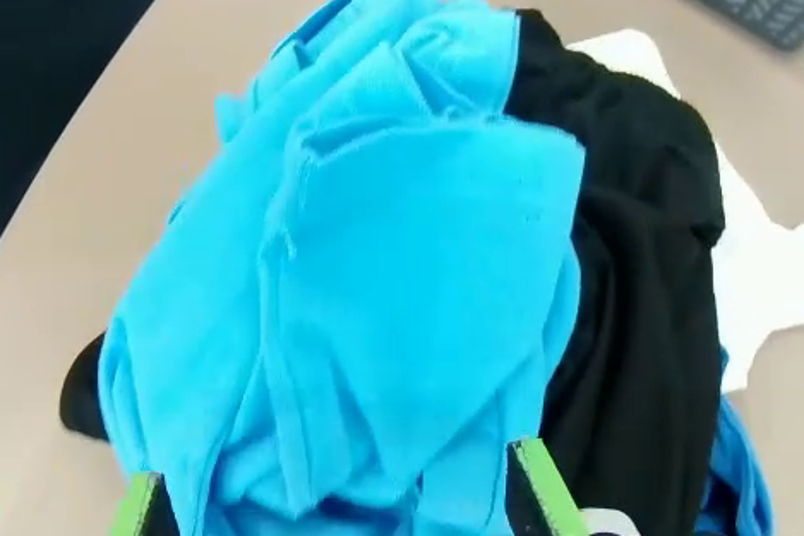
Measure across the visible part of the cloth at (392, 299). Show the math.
Physical size ≈ 14.6 cm
Endpoints: (165, 232), (563, 350)
Size in pixels = √((563 − 165)² + (350 − 232)²) = 415 px
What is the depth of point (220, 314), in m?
0.203
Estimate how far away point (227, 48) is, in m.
0.379
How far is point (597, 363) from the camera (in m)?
0.208
